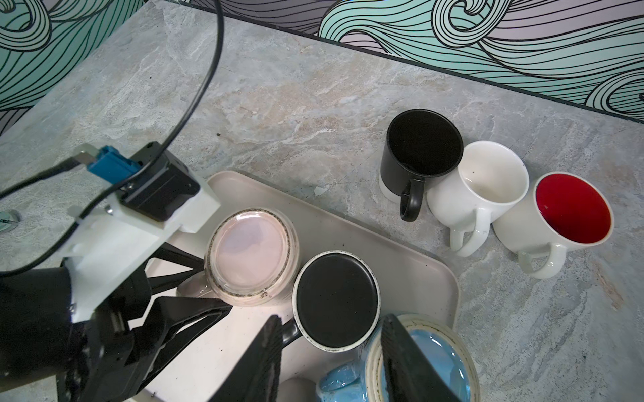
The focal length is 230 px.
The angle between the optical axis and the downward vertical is 24°.
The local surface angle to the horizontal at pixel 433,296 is 3°.
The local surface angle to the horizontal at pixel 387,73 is 0°.
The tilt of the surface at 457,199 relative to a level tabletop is 84°.
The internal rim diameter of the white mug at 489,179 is 0.076 m.
